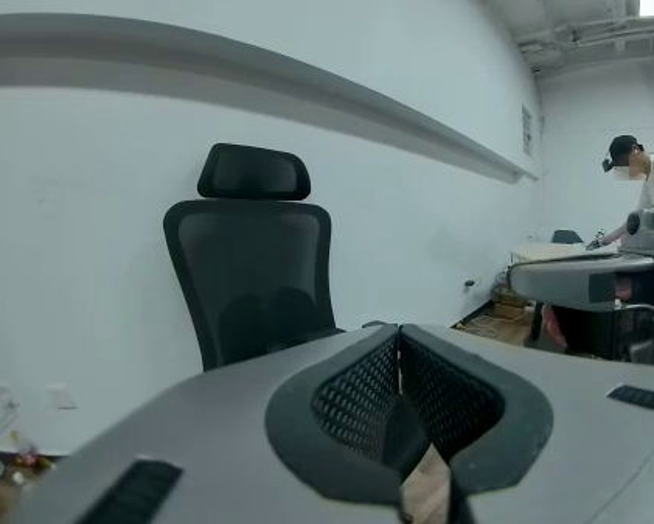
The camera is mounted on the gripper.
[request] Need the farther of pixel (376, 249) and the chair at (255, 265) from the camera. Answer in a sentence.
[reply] That's pixel (376, 249).
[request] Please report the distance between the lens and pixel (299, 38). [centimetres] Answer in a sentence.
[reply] It's about 54.6 cm away.
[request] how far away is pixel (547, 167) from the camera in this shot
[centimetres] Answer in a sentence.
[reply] I'd say 187.3 cm.
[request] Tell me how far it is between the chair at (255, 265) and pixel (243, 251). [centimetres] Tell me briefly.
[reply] Somewhere around 5.5 cm.
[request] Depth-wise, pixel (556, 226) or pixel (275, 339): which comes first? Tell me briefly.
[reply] Going with pixel (275, 339).
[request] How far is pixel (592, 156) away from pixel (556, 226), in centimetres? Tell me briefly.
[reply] Estimated: 98.4 cm.
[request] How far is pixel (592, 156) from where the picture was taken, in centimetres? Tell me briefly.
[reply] About 136.7 cm from the camera.
